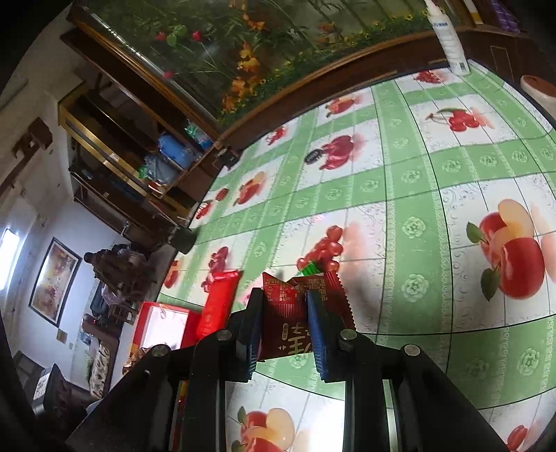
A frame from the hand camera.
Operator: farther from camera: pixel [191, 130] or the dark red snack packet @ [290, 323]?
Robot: pixel [191, 130]
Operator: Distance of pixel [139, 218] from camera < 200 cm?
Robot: no
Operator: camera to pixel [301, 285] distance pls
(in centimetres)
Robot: 13.1 cm
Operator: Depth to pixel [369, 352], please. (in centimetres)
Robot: 6.7 cm
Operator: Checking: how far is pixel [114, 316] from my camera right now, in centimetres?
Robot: 288.5 cm
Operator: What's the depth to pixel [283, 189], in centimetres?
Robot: 35.2 cm
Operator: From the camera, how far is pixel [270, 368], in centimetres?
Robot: 18.6 cm
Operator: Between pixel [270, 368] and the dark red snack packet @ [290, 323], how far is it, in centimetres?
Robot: 11.2 cm
